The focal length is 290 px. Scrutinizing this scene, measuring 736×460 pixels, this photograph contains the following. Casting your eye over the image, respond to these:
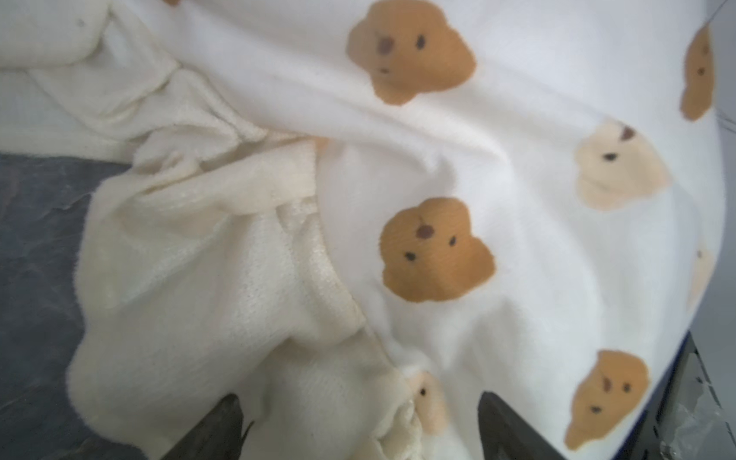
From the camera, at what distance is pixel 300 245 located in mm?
102

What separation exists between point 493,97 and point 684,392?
18.20 inches

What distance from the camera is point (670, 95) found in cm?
10.8

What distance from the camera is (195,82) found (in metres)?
0.10

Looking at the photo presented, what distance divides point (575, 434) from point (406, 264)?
82 millimetres

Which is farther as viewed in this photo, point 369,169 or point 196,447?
point 369,169

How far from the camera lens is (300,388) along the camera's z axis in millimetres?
99

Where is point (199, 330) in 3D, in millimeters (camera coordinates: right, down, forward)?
(-52, 29, 87)

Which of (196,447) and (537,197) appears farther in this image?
(537,197)

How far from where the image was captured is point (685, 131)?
0.11m

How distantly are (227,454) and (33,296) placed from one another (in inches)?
3.17

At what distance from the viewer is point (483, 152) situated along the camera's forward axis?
0.09m

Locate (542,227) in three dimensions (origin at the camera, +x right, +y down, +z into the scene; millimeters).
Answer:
(57, -1, 97)

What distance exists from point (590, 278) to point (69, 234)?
18.1 centimetres

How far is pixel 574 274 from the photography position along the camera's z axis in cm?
9.9

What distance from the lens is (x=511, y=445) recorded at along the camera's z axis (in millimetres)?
74

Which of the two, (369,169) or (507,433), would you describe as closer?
(507,433)
